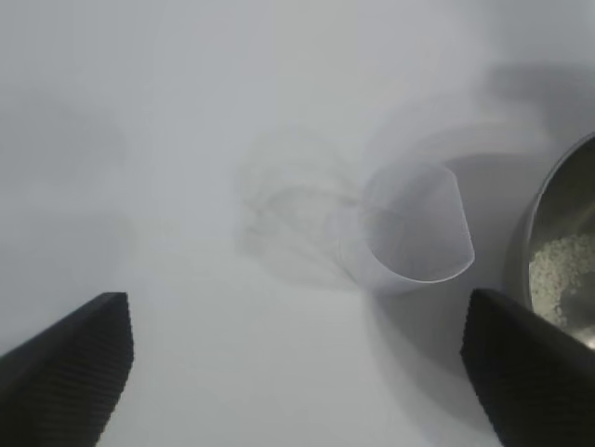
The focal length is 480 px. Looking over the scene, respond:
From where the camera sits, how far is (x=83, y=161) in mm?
342

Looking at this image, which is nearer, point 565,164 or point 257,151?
point 565,164

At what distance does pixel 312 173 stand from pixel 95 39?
0.197 metres

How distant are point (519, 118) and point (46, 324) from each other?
376 millimetres

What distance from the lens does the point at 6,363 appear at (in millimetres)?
86

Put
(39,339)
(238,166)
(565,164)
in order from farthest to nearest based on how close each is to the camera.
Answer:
(238,166) → (565,164) → (39,339)

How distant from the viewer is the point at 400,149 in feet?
1.216

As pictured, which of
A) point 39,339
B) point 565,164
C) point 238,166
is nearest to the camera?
point 39,339

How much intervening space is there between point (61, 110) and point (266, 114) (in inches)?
5.84

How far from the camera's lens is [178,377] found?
309 mm

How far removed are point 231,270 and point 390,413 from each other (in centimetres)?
14.2

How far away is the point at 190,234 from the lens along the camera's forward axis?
336 mm

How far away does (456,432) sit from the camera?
0.316m

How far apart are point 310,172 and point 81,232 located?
6.47 inches

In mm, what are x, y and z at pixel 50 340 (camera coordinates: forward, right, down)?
(93, -49, 25)

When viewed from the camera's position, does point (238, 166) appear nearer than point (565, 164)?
No

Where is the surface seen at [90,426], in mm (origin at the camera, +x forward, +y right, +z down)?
(102, -45, 45)

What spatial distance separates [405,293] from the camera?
339mm

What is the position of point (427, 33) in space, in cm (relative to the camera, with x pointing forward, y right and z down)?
(40.7, 10.4, -14.9)

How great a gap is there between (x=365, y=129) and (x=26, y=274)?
25.8cm

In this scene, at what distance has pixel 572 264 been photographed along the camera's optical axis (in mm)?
354

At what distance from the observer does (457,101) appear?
38.9 cm

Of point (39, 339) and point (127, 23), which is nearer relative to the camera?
point (39, 339)
